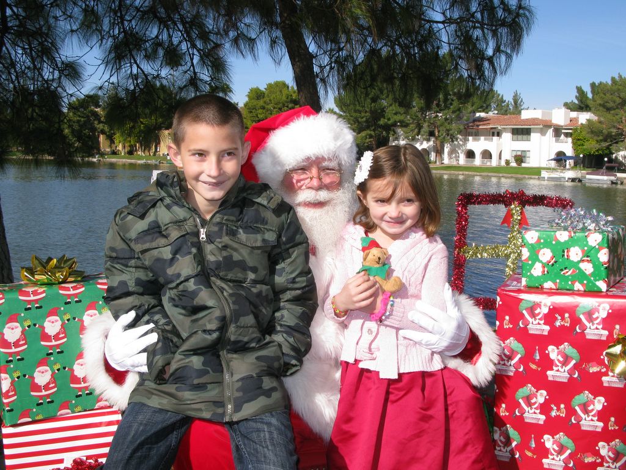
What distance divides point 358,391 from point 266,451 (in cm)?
52

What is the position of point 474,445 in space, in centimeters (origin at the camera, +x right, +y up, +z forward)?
(62, -81, 199)

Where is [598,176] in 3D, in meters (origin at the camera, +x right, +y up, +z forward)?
(14.95, 3.05, 27.19)

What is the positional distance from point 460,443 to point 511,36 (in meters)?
3.47

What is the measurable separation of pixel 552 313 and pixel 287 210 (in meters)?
1.20

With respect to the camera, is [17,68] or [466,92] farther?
[466,92]

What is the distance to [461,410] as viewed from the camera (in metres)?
2.04

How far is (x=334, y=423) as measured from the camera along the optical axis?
82.5 inches

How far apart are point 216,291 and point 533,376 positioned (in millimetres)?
1417

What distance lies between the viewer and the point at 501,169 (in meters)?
36.8

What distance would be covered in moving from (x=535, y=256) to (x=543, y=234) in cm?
10

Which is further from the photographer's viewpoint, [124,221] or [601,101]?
[601,101]

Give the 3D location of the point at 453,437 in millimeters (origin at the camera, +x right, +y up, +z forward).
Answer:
(548, -789, 2023)

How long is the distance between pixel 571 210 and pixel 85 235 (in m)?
7.94

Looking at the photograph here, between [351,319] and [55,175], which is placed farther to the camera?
[55,175]

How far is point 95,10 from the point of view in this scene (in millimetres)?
3521

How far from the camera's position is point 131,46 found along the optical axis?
361 centimetres

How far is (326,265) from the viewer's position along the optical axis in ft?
7.72

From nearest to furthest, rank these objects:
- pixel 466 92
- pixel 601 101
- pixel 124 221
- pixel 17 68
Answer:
pixel 124 221, pixel 17 68, pixel 466 92, pixel 601 101

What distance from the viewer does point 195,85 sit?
3738mm

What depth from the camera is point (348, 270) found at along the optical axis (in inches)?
88.6

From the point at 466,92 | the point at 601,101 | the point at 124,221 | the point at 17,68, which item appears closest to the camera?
the point at 124,221

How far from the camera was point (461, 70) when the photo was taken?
4.46 metres
